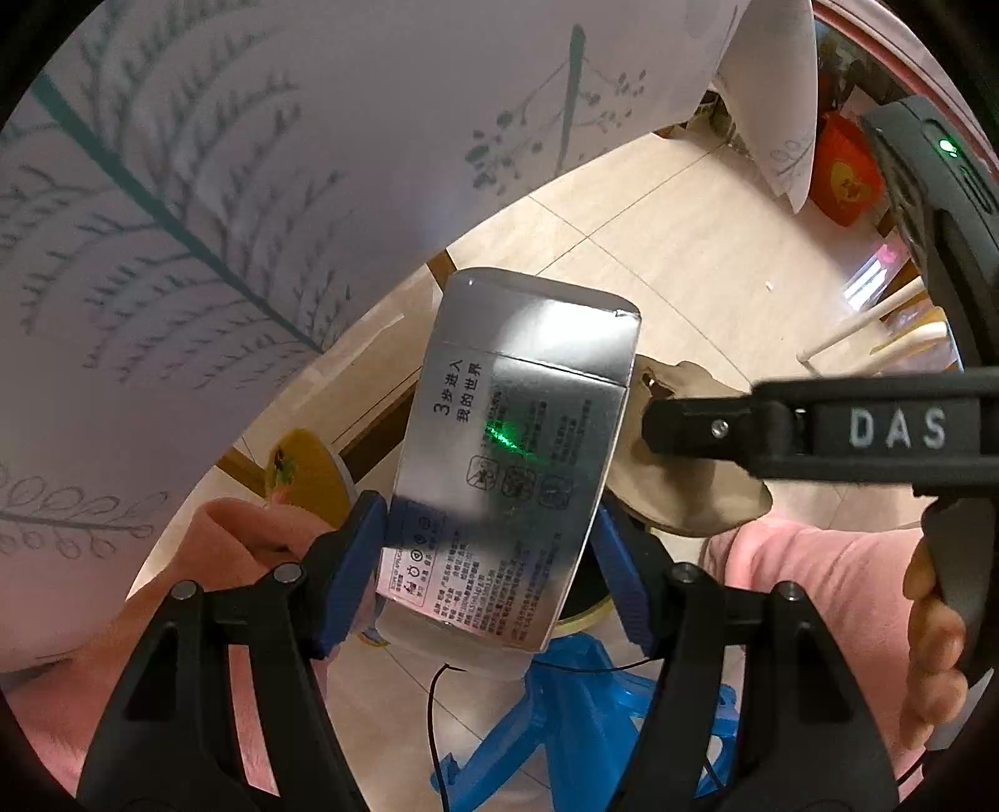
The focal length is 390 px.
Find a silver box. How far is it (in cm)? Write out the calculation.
Pixel: (511, 463)
Edge pixels: (406, 431), (604, 481)
Span in the image = √((604 - 406)² + (481 - 431)²) = 204 px
True span ≈ 5.3 cm
Distance = focal length × true span / span in the image = 390 × 5.3 / 204 = 10.1 cm
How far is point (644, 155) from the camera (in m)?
0.853
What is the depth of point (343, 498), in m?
0.446
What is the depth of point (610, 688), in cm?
36.2
